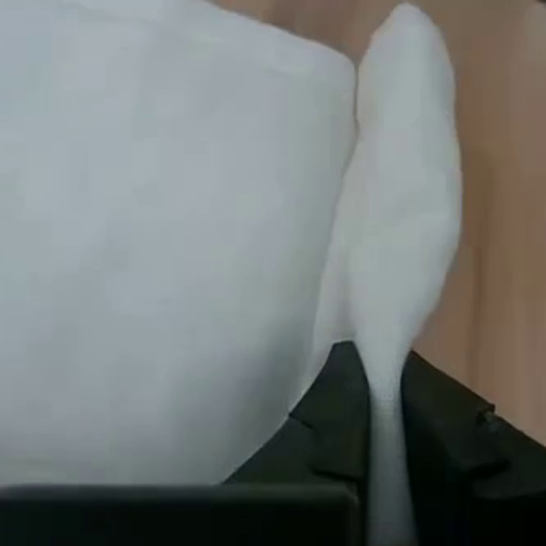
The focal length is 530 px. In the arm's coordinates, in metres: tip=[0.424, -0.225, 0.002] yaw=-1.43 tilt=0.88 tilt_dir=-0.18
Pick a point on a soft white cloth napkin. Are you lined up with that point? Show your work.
Soft white cloth napkin: pixel (109, 220)
Going straight down, the gripper lands at: (366, 379)
Error right in the picture ≈ -0.056 m
Error up in the picture ≈ 0.027 m
Picture right, in the arm's axes = (cos(yaw), sin(yaw)) = (cos(-1.43), sin(-1.43)) = (0.140, -0.990)
Picture up, in the arm's axes = (-sin(yaw), cos(yaw)) = (0.990, 0.140)
Move = error right · picture right + error up · picture up = -0.056 · (0.140, -0.990) + 0.027 · (0.990, 0.140) = (0.019, 0.059) m
Target = tip + move = (0.424, -0.225) + (0.019, 0.059) = (0.443, -0.166) m
Distance to move = √(0.019² + 0.059²) = 0.062 m
Lined up (within 0.02 m)? 0.062 ≥ 0.02, so no
